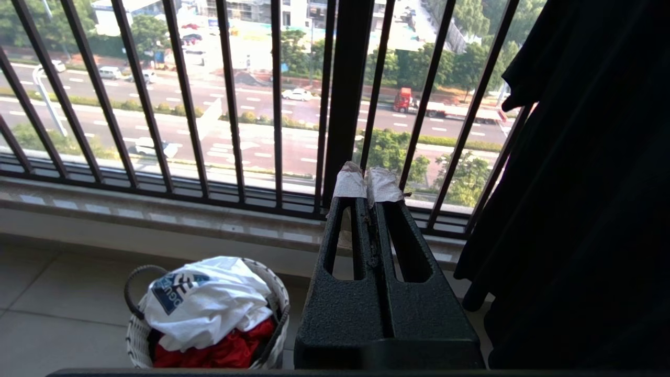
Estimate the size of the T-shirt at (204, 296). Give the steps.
True size ≈ 19.8 cm
Opposite edges: (191, 263), (221, 339)
Apparent size = √((221 - 191)² + (339 - 263)²) = 82 px
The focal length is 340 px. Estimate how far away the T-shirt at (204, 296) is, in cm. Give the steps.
Depth = focal length · true size / apparent size = 340 · 19.8 / 82 = 82.1 cm
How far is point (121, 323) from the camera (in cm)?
114.3
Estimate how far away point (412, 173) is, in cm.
105.8
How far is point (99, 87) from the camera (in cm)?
95.0
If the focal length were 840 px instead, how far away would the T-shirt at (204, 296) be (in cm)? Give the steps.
Depth = focal length · true size / apparent size = 840 · 19.8 / 82 = 202.8 cm
